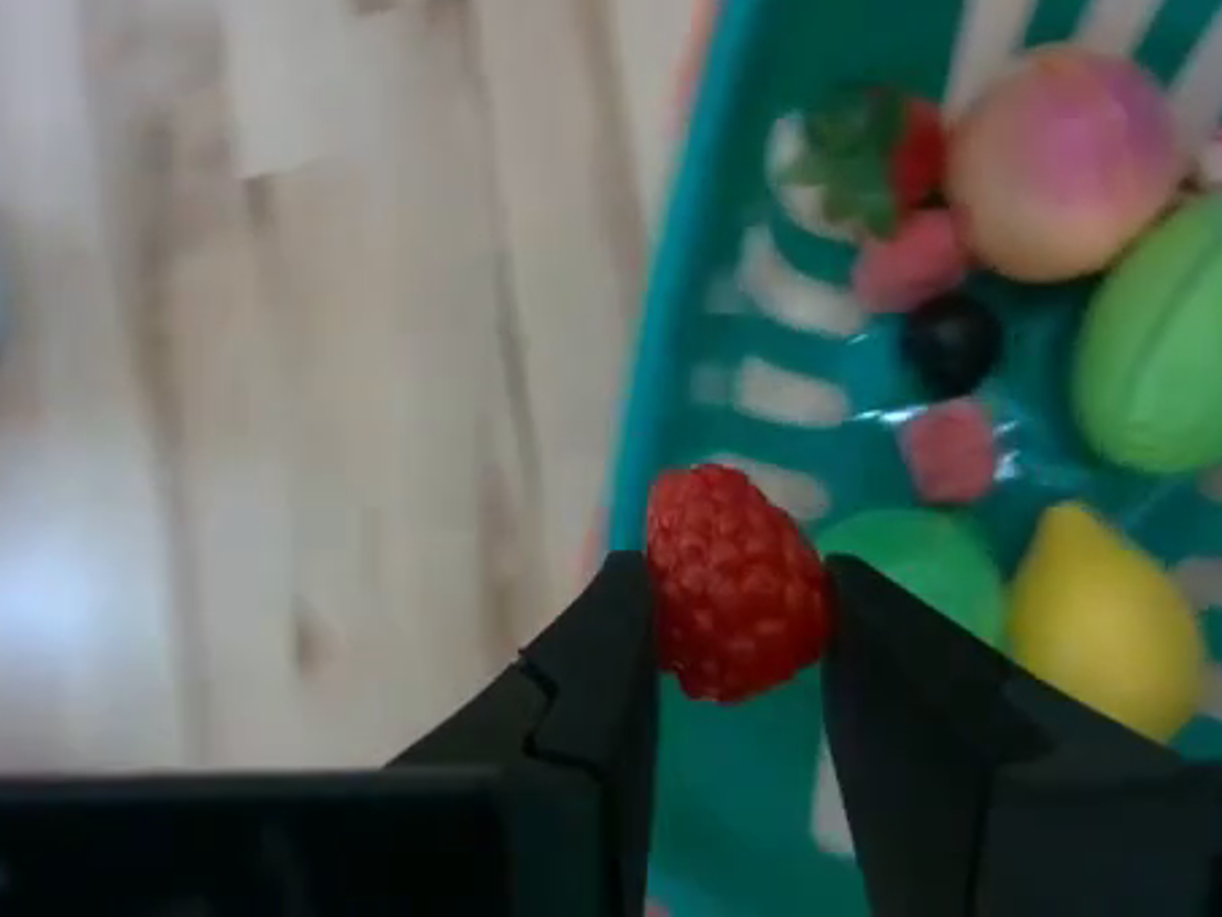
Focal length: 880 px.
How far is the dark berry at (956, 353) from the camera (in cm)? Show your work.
True size ≈ 2.8 cm
Opposite edges: (930, 301), (975, 390)
Apparent size = √((975 − 930)² + (390 − 301)²) = 100 px
Distance = focal length × true size / apparent size = 880 × 2.8 / 100 = 24.6 cm
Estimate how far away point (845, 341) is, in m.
0.255
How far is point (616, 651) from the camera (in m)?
0.078
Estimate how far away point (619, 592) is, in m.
0.093
